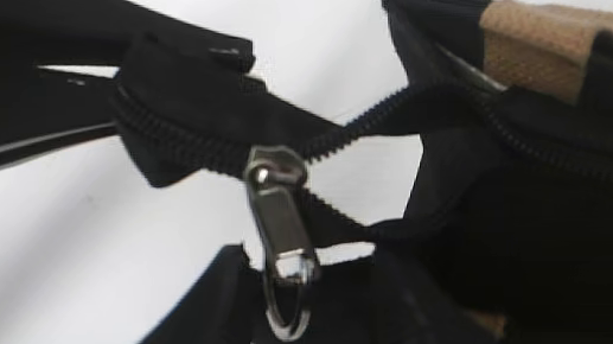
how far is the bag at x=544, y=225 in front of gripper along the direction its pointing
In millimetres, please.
7 millimetres.
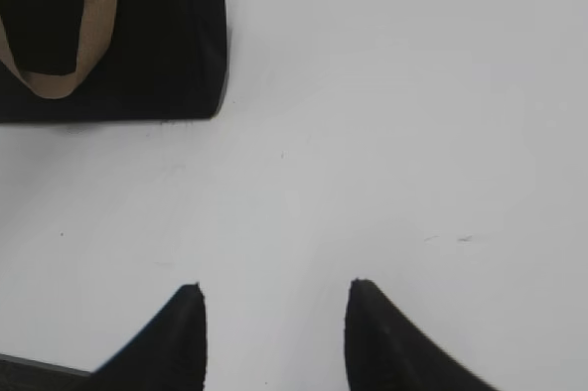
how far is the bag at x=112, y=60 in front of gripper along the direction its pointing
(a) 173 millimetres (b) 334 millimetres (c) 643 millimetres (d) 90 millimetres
(b)
